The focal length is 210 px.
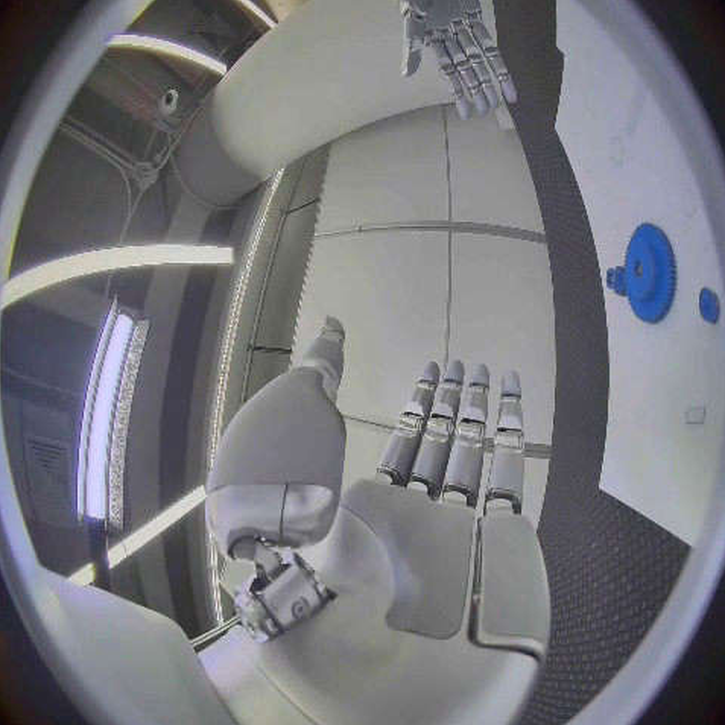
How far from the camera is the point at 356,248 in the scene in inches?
43.36

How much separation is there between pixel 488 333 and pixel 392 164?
3.199 ft

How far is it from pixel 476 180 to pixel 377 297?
2.480 ft

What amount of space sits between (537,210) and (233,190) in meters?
2.012

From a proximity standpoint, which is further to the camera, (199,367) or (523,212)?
(199,367)

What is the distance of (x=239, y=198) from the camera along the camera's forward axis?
1324 millimetres

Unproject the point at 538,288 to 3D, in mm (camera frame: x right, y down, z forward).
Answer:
(798, -274, 714)

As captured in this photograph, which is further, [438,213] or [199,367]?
[199,367]

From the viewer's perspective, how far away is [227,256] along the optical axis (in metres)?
1.239

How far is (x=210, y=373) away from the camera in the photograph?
1272mm

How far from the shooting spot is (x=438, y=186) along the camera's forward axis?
0.922 metres

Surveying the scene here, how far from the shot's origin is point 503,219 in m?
0.785

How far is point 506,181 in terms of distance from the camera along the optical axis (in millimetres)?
768

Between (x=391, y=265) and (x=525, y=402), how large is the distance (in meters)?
0.819

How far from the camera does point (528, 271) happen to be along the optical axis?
73.6 centimetres

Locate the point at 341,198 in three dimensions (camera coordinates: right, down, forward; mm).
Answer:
(-142, -856, 1190)

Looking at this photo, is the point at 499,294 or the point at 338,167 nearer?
the point at 499,294
